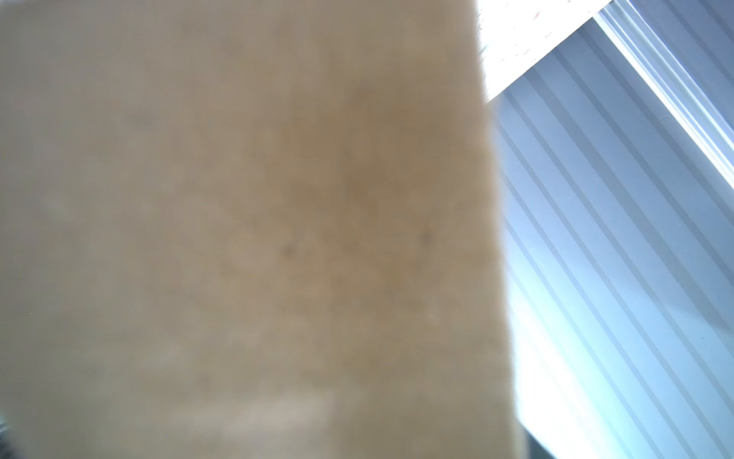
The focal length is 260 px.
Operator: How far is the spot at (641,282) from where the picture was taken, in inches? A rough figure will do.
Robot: 23 in
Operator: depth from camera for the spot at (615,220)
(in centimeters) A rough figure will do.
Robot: 60 cm
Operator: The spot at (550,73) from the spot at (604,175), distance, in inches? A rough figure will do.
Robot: 10 in
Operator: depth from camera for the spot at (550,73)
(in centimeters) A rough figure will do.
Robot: 63 cm
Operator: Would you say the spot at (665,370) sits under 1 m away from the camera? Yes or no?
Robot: Yes
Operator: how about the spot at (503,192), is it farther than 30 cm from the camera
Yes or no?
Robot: Yes
